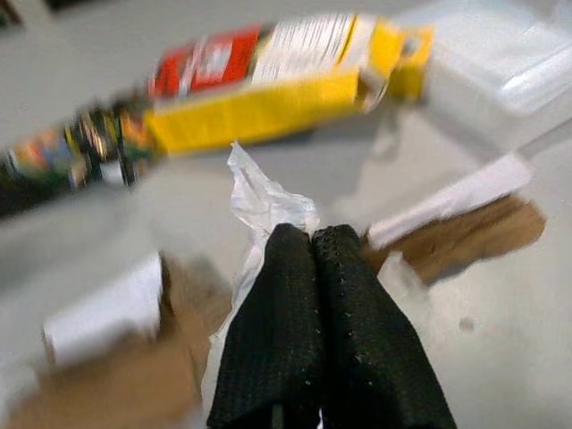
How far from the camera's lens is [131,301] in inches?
6.88

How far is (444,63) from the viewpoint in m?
0.24

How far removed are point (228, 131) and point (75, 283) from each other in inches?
5.10

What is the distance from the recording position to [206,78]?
0.24 m

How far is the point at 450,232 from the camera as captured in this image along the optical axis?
0.593 feet

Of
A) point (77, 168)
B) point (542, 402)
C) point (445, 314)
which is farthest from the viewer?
point (77, 168)

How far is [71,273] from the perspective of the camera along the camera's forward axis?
0.705 ft

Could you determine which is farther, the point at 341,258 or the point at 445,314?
the point at 445,314

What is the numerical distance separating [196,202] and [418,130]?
0.521 ft

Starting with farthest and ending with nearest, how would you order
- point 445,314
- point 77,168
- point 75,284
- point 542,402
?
1. point 77,168
2. point 75,284
3. point 445,314
4. point 542,402

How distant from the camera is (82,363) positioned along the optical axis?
169 millimetres

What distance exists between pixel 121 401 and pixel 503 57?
0.29 m

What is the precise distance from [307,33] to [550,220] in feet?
0.59

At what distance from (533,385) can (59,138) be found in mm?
292

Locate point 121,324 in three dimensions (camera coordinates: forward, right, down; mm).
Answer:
(171, -77, 54)

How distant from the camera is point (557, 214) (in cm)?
19.1

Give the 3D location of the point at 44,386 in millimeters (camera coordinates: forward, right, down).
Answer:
(167, -111, 81)

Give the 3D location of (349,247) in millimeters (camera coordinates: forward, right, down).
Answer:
(83, 15, 8)

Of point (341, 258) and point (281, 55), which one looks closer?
point (341, 258)

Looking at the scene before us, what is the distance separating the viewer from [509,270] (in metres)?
0.18

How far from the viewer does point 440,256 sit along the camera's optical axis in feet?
0.59

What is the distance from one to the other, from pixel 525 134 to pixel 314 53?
0.14 m
